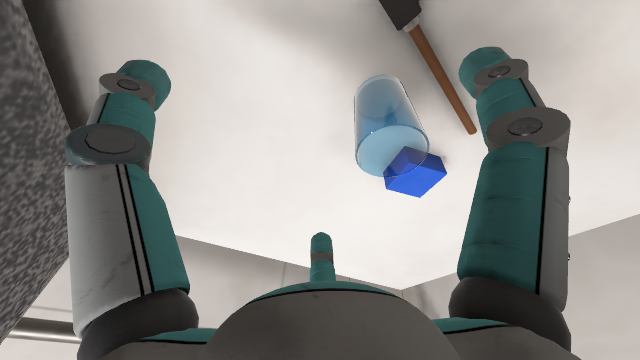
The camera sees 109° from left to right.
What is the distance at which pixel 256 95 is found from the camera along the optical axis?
0.273 m

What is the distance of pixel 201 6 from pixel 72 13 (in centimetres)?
12.8

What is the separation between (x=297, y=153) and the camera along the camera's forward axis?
0.341m

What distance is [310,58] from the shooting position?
0.781 feet

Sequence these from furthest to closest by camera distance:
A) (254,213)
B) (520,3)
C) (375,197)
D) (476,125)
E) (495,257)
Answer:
(254,213) → (375,197) → (476,125) → (520,3) → (495,257)

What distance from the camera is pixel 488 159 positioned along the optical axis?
0.262ft

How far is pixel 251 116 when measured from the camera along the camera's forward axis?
0.296m

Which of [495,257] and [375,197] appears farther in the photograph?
[375,197]

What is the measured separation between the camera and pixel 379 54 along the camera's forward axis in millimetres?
232

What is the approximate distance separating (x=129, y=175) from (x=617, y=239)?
5.879 ft

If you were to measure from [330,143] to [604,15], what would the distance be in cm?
27.9

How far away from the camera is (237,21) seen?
0.710 feet

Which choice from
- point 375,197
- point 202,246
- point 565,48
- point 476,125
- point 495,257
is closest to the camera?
point 495,257

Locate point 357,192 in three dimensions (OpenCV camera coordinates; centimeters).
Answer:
(6.6, 2.2, 40.4)

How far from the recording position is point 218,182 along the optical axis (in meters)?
0.403

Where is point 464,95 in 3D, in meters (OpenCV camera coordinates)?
(0.164, -0.096, 0.260)

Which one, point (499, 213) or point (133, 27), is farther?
point (133, 27)

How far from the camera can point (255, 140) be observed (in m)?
0.326

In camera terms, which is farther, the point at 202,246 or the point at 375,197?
the point at 202,246

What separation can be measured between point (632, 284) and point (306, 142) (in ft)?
5.299

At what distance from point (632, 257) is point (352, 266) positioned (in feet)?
4.420

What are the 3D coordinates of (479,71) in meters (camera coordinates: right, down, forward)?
(0.077, -0.052, 0.111)

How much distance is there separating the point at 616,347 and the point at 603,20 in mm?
1536
